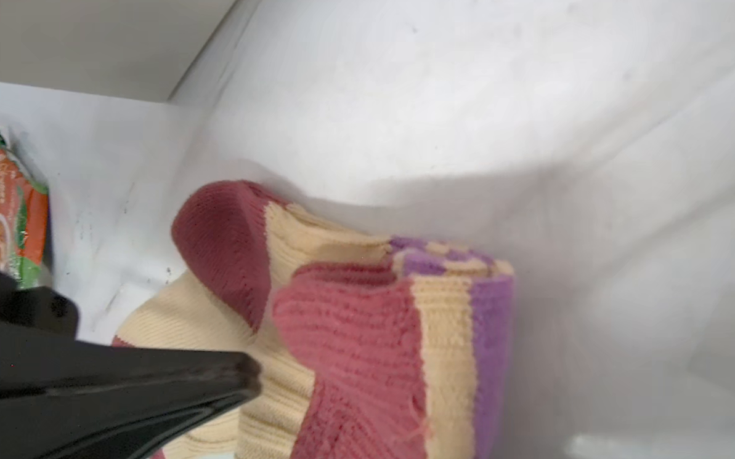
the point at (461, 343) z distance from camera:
69mm
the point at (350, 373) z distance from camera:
88mm
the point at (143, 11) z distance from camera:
159mm
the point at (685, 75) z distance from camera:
65mm
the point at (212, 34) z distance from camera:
178mm
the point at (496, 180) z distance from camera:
92mm
